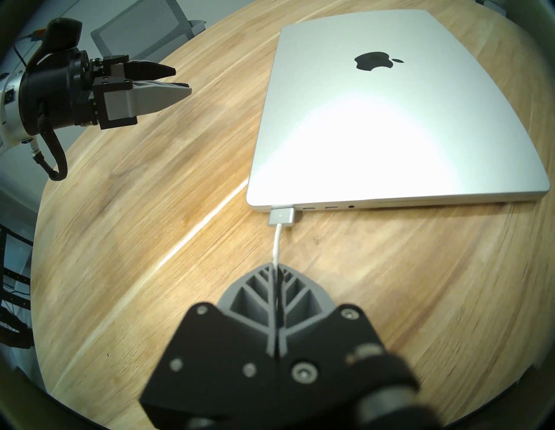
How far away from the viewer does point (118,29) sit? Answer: roughly 78.8 cm
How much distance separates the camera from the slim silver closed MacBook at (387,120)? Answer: roughly 14.8 cm
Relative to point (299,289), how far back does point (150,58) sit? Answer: roughly 87.2 cm
